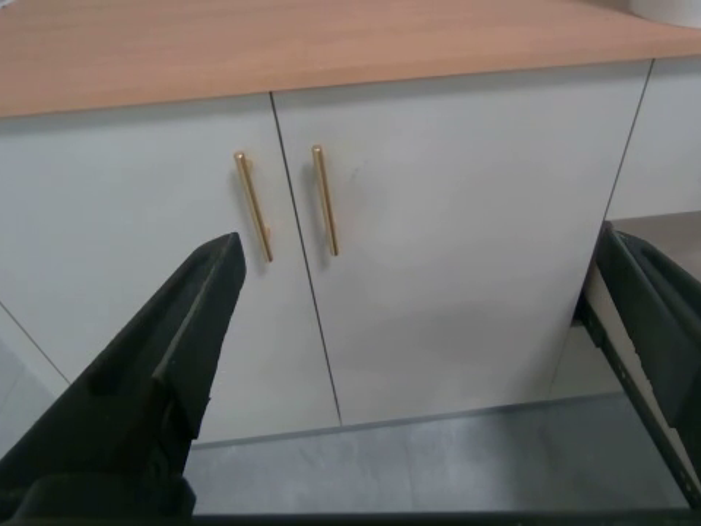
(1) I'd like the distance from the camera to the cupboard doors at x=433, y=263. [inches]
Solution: 25.8
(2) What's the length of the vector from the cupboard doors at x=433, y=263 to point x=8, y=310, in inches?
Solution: 21.5
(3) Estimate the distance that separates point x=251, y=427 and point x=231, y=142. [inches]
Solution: 22.6
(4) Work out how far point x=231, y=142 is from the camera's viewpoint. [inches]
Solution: 20.1
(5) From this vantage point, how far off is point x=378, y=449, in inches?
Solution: 40.3
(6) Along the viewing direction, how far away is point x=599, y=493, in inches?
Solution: 35.4
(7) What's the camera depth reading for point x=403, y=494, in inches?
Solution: 37.5
